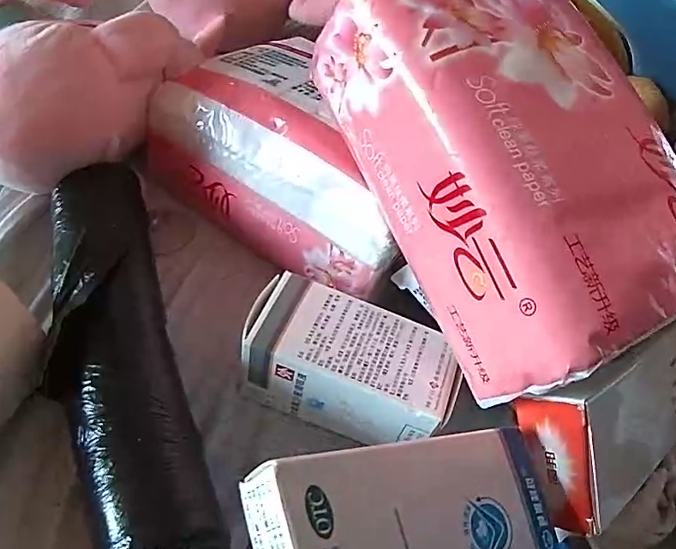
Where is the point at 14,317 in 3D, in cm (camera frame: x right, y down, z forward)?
(-8.8, 0.6, 12.4)

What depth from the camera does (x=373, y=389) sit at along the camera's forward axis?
0.504ft

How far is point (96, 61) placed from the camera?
189 millimetres

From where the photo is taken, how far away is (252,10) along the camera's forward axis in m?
0.30

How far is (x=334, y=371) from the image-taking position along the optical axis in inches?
6.13

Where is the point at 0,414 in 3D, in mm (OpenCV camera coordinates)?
(-101, 33, 129)

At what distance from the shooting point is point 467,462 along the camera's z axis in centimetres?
10.3

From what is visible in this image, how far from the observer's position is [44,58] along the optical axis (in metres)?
0.18

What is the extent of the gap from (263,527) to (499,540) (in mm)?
49

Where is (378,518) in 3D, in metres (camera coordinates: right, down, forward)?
(0.007, 0.045, 0.089)

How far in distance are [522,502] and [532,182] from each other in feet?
0.26

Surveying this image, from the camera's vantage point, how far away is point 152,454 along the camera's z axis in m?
0.13

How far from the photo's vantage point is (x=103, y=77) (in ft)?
0.64

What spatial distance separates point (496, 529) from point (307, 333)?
86 mm

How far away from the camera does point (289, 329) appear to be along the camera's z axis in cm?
16.4
